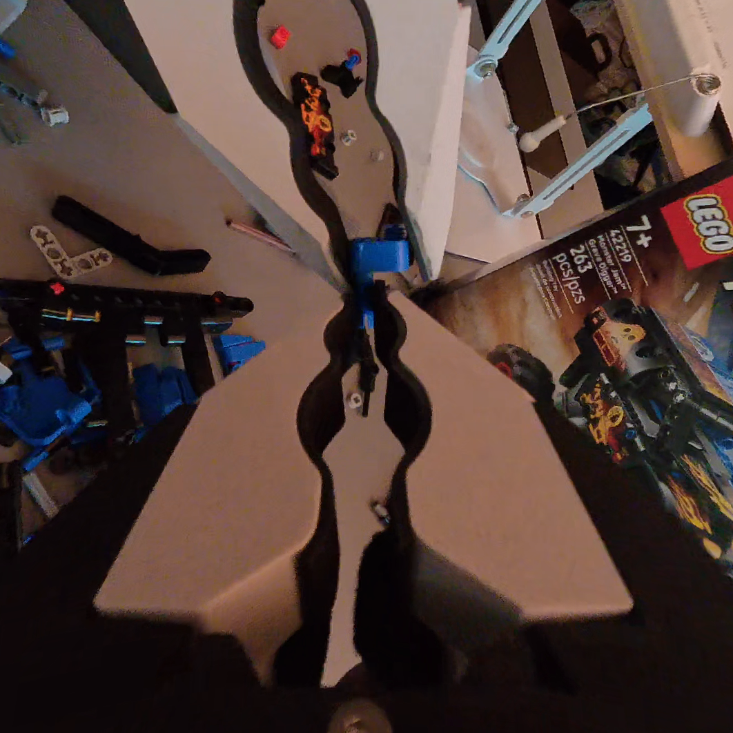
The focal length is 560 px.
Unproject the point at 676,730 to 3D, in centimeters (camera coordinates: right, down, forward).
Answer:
(3.0, 3.5, 5.5)

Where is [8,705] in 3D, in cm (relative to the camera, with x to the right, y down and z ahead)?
(-3.5, 3.3, 5.6)

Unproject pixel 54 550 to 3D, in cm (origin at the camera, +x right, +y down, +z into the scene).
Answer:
(-3.9, 2.3, 7.0)

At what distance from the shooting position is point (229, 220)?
0.277 metres

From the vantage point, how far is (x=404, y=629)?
0.834ft

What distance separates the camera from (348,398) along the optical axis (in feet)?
0.973

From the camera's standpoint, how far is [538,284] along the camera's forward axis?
28.5 cm

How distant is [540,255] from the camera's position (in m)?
0.281

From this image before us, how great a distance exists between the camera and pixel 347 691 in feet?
0.176

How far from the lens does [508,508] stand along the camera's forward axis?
0.077 m

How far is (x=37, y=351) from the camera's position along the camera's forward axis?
0.640ft

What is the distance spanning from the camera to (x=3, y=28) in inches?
8.82
